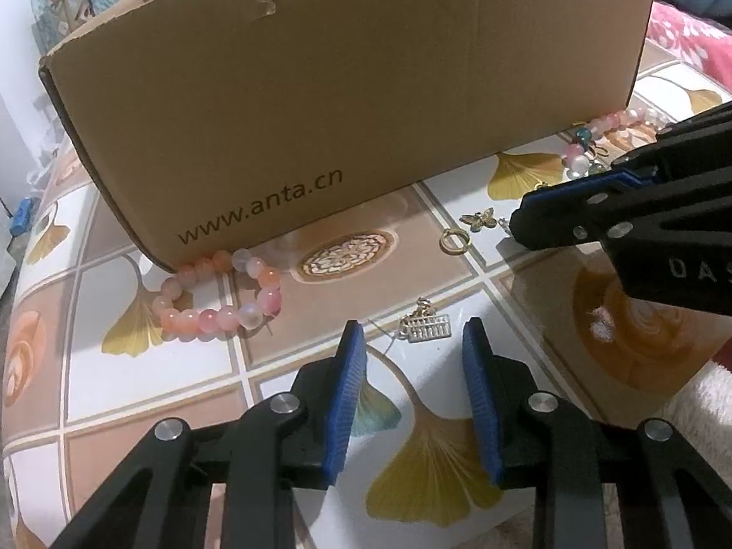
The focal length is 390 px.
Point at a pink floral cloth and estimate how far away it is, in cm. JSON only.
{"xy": [722, 49], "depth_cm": 29.2}
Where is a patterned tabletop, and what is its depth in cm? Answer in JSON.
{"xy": [178, 403], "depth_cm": 11.4}
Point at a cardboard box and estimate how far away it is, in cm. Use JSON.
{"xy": [349, 87], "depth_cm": 13.6}
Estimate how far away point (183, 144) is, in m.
0.12
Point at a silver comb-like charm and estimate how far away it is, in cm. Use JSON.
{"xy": [426, 327], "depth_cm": 13.6}
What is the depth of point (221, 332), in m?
0.14
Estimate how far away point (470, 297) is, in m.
0.14
